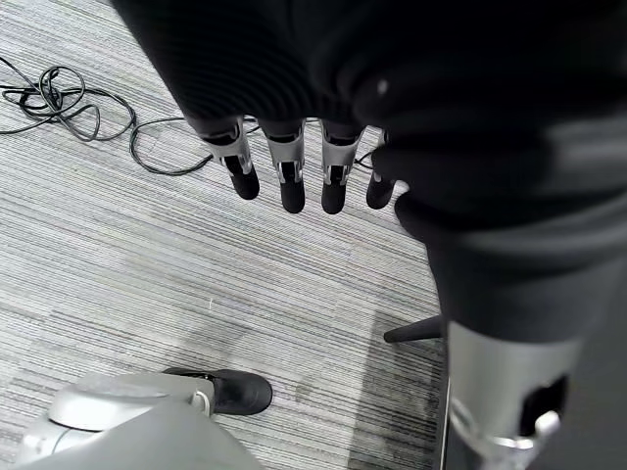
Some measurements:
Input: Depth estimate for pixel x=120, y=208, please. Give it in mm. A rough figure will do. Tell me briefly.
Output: The depth is 523 millimeters.
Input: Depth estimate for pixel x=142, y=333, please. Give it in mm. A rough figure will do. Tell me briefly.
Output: The depth is 475 millimeters.
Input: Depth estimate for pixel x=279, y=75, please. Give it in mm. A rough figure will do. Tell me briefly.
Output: The depth is 71 millimeters.
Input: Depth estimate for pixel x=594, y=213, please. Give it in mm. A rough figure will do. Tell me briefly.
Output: The depth is 49 millimeters.
